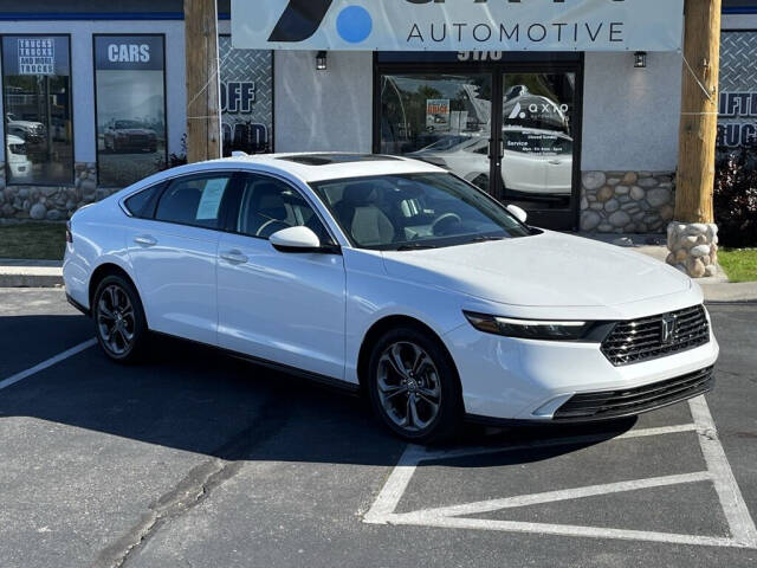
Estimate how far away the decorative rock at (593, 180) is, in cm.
1418.0
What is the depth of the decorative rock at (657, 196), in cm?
1403.9
